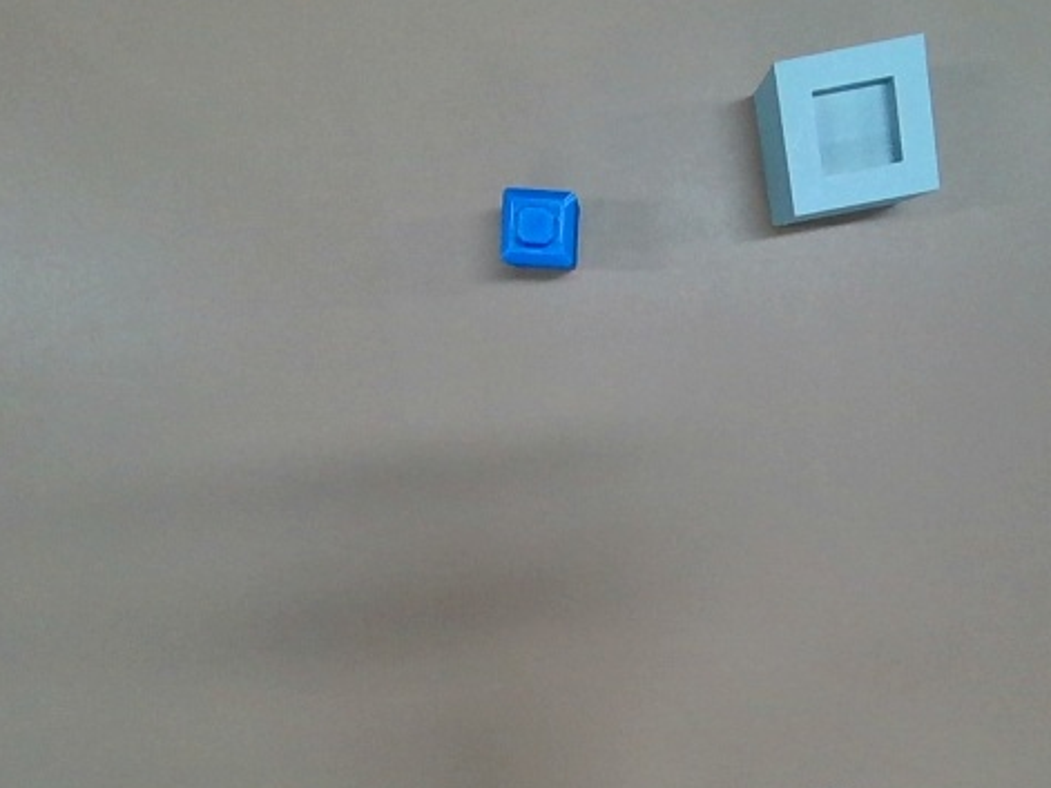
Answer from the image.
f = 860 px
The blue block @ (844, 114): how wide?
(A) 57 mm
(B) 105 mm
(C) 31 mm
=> (B)
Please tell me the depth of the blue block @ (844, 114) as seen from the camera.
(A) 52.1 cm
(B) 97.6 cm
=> (A)
